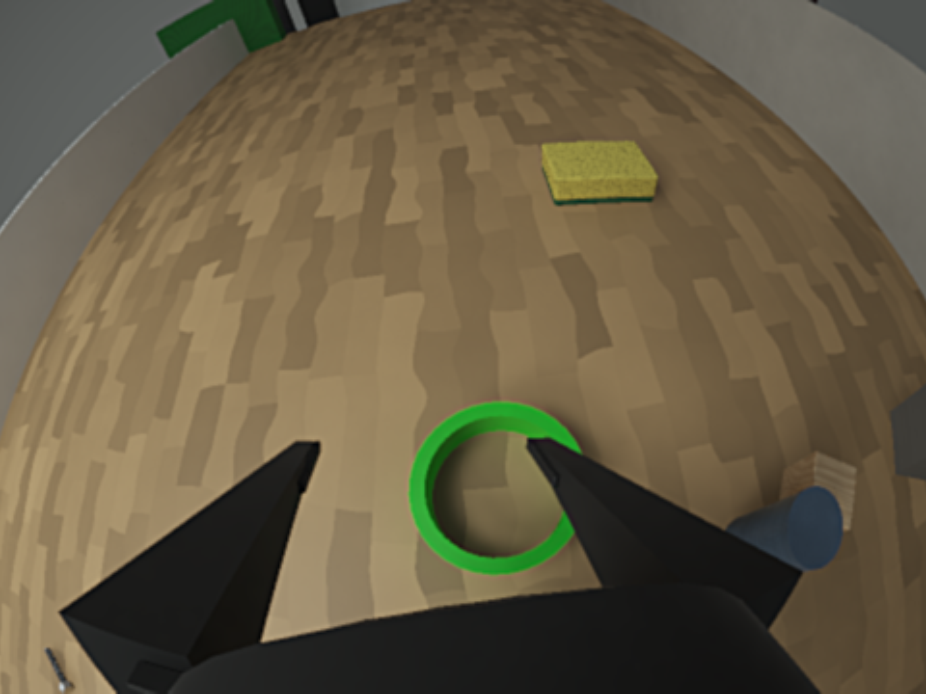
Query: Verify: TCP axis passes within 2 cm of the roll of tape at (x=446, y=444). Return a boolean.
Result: false
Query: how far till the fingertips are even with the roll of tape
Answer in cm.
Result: ~7.1 cm
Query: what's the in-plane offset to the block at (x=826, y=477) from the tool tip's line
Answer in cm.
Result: 21.9 cm to the right, then 3.1 cm down
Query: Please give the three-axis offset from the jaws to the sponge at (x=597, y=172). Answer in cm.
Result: 15.7 cm to the right, then 14.7 cm up, then 18.1 cm forward
